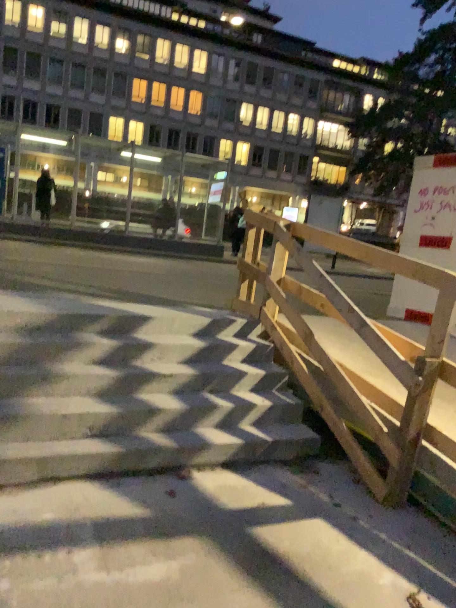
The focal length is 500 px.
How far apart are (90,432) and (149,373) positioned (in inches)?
29.9

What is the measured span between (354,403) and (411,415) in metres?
0.62

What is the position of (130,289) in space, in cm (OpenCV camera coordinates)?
(-92, -7, 481)

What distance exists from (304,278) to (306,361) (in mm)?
713

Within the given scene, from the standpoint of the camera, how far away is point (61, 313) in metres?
4.12

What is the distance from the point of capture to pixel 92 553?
251cm

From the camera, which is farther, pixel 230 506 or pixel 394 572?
pixel 230 506

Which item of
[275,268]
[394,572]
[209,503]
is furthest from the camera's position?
[275,268]

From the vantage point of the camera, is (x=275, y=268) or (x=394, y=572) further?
(x=275, y=268)

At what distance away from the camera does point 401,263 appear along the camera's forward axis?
341 centimetres

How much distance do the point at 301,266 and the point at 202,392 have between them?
1.34 meters

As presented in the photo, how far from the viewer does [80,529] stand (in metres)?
2.70

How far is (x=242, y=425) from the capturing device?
3779 mm

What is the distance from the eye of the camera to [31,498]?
2840 millimetres

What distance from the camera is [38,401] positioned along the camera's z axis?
11.3ft

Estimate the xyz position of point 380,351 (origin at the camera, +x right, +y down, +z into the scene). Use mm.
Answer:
(1005, 356, 3307)

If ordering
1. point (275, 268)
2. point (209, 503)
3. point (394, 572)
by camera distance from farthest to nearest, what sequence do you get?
point (275, 268) > point (209, 503) > point (394, 572)

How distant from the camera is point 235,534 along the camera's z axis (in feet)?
9.25

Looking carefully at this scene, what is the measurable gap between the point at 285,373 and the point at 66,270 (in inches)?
87.9

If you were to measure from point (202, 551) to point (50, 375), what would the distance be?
5.63 feet

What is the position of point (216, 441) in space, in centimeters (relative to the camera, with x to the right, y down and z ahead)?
(-8, 103, 358)

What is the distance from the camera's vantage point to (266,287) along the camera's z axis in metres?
4.76
